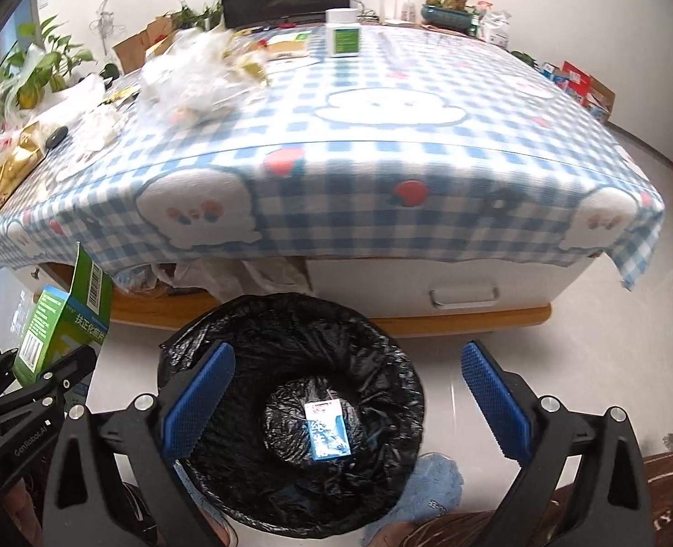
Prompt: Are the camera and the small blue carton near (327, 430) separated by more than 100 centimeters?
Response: no

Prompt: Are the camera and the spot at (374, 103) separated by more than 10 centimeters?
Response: yes

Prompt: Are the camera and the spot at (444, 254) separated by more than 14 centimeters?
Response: yes

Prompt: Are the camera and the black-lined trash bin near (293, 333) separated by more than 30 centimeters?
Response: yes

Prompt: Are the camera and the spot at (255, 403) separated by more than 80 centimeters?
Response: no

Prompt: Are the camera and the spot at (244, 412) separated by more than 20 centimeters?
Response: yes

